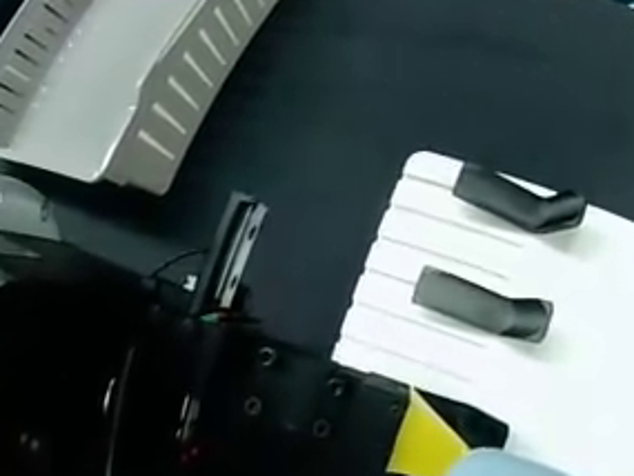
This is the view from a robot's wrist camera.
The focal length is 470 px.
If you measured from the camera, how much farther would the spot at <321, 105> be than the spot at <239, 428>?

7.8 in

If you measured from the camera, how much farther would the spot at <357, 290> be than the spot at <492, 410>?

1.7 in

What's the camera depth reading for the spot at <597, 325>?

8.4 in

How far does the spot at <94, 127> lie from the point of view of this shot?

11.0 in

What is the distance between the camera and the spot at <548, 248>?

9.2 in

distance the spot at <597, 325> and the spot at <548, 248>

2.0 in

